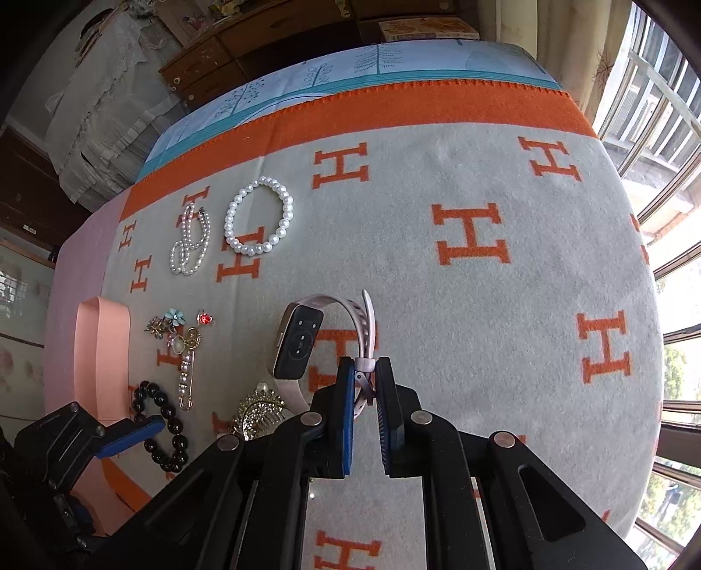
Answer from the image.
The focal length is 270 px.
**Is pixel <262, 152> nearer to the point the photo was taken from than pixel <429, 317>?
1. Yes 2. No**
2

**Tell me the distance between pixel <362, 367> and pixel <454, 369>.
1. 4 cm 2. 3 cm 3. 9 cm 4. 6 cm**
4

**What's the camera depth reading for pixel <433, 259>?
1. 61 cm 2. 31 cm 3. 16 cm**
3

**Okay, pixel <362, 367> versus pixel <135, 342>: which one's closer to the camera?
1. pixel <362, 367> 2. pixel <135, 342>**
1

**Give the 3D distance separating pixel <296, 84> and pixel <433, 259>.
1. 9 cm 2. 30 cm 3. 53 cm 4. 17 cm**
2

